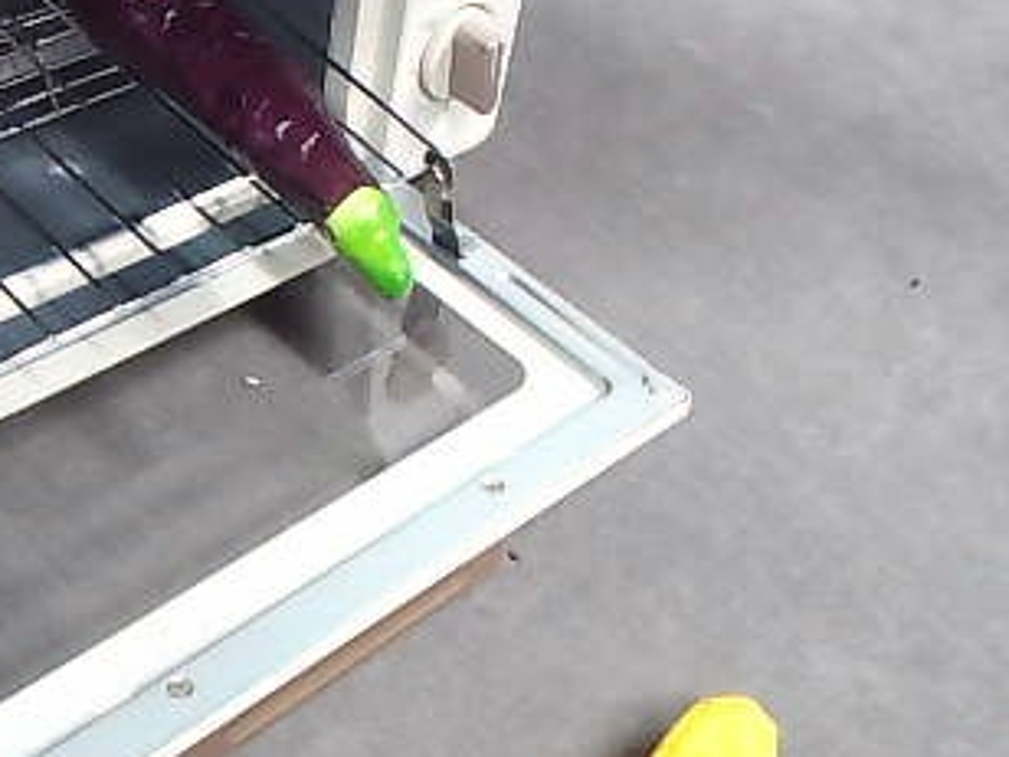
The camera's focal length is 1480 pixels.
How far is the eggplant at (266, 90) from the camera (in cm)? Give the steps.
Actual size ≈ 3.3 cm
Opposite edges: (224, 139), (291, 62)
Size in pixels = sqrt((291 - 224)^2 + (139 - 62)^2) = 102 px
Distance = focal length * actual size / size in pixels = 1480 * 3.3 / 102 = 47.9 cm
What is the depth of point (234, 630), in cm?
41.4
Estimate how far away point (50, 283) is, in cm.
49.6
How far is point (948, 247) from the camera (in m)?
0.656
